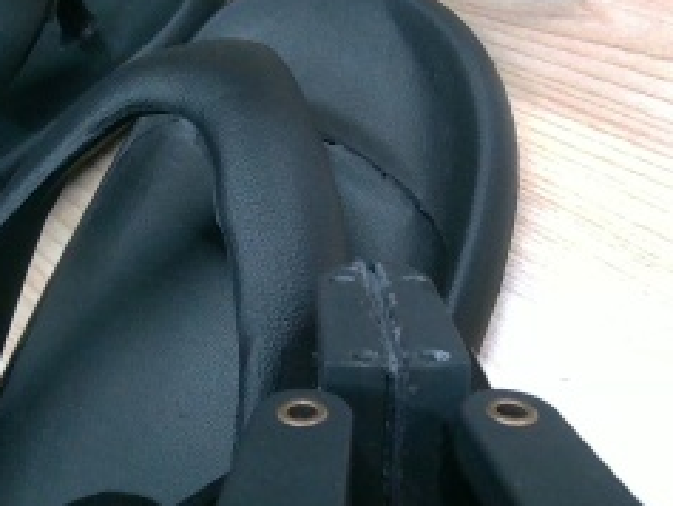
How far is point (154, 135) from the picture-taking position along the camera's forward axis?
190 mm

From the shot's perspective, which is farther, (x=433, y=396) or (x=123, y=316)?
(x=123, y=316)

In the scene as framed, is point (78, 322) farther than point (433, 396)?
Yes

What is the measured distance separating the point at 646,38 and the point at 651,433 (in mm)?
115

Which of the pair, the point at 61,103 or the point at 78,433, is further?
the point at 61,103

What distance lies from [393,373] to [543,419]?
0.72 inches

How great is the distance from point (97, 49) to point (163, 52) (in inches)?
3.26

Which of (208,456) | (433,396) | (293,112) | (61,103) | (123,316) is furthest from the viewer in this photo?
(61,103)

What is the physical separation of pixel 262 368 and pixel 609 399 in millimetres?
92

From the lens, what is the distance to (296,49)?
186 mm

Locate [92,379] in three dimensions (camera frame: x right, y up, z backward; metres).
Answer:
(-0.066, -0.034, -0.164)

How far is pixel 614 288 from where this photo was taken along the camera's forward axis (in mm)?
155

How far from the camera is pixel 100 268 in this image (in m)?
0.177

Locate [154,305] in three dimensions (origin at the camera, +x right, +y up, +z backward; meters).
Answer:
(-0.050, -0.015, -0.169)

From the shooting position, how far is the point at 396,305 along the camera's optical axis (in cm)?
9.0

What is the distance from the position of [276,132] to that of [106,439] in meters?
0.098

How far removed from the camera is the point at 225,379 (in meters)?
0.156

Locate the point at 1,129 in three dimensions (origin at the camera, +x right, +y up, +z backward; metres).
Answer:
(-0.104, 0.038, -0.190)

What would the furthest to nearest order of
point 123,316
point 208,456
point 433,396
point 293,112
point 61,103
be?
1. point 61,103
2. point 123,316
3. point 208,456
4. point 293,112
5. point 433,396

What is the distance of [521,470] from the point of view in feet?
0.199

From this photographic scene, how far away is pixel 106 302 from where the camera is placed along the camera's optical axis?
17.2cm

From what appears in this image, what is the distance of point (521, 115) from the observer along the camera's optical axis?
0.598 ft
